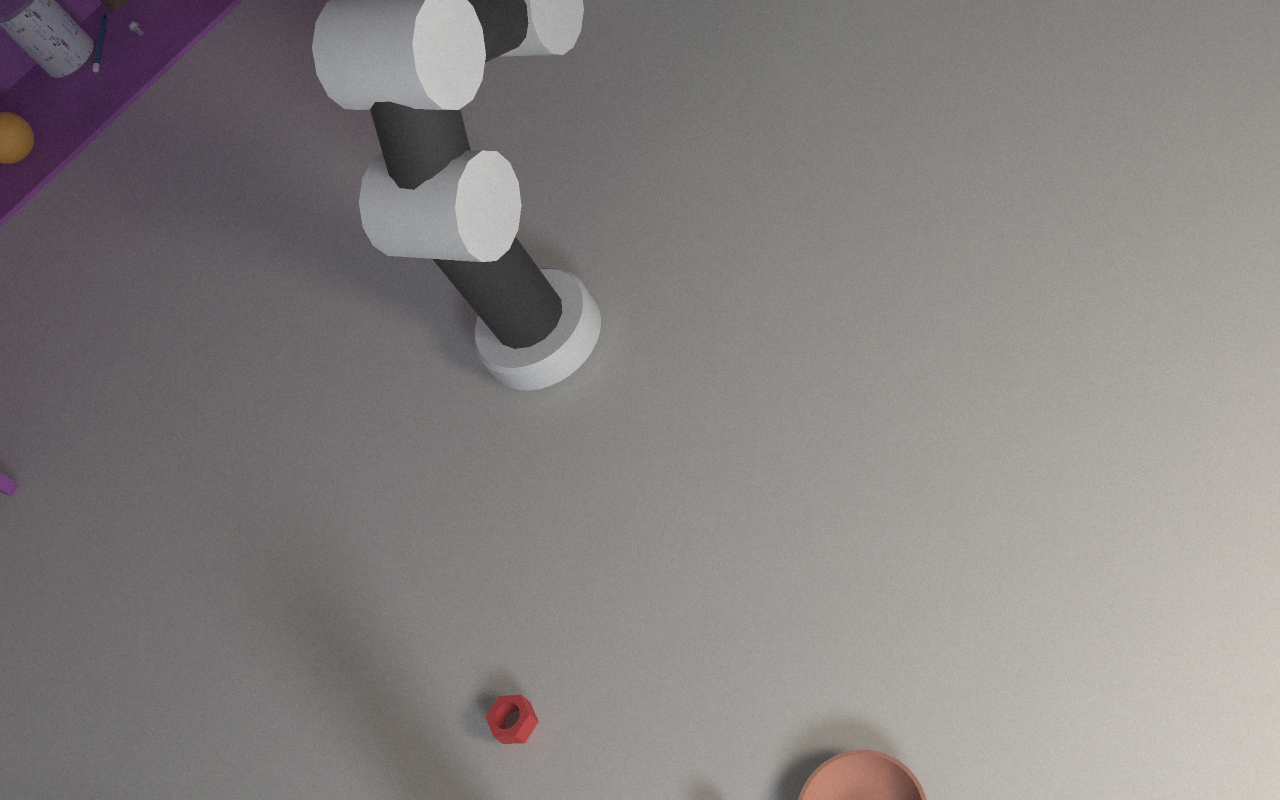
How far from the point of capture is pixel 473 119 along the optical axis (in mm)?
1420

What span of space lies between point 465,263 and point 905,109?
1.393ft

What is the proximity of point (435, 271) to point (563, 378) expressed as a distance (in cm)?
22.3

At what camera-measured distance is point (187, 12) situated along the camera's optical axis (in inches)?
68.78

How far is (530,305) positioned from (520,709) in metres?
0.340

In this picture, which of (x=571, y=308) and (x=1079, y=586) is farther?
(x=571, y=308)

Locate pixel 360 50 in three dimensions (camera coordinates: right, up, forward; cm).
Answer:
(-20.2, 25.3, 96.7)

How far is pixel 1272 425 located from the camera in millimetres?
918

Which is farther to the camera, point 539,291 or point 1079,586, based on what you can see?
point 539,291

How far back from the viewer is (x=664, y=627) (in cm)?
101.4

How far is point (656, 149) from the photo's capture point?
1291 millimetres

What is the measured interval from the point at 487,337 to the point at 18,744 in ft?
1.826

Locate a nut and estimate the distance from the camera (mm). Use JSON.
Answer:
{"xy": [502, 714], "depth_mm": 1018}

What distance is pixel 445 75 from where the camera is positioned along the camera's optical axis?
0.979m

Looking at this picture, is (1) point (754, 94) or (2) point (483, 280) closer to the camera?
(2) point (483, 280)

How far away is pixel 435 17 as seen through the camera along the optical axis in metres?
0.962

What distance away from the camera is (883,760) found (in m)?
0.879

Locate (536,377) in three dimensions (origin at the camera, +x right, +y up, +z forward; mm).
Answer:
(-90, 20, 1167)
